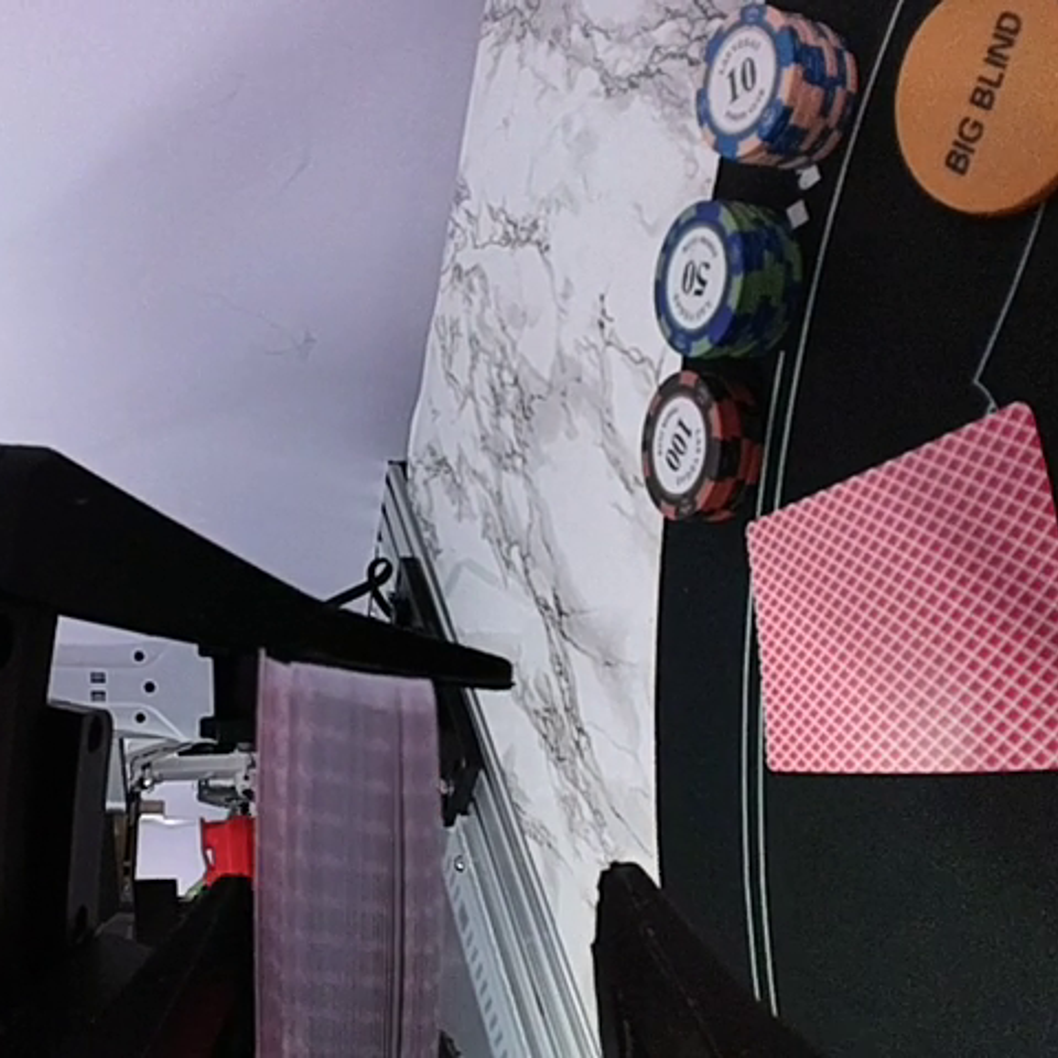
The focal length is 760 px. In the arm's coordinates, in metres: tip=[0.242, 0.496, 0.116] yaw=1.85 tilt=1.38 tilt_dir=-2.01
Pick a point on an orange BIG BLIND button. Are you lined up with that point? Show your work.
Orange BIG BLIND button: pixel (997, 89)
Going straight down, the gripper lands at: (431, 908)
Error right in the image: about 0.056 m
Error up in the image: about 0.125 m
Image right, in the arm's axes = (cos(yaw), sin(yaw)) = (cos(1.85), sin(1.85)) = (-0.276, 0.961)
Image up, in the arm's axes = (-sin(yaw), cos(yaw)) = (-0.961, -0.276)
Move = error right * image right + error up * image up = 0.056 * (-0.276, 0.961) + 0.125 * (-0.961, -0.276) = (-0.136, 0.019) m
Target = tip + move = (0.242, 0.496) + (-0.136, 0.019) = (0.106, 0.515) m
Length of the move = sqrt((-0.136)^2 + 0.019^2) = 0.137 m
Lined up (within 0.02 m)? 0.137 >= 0.02, so no
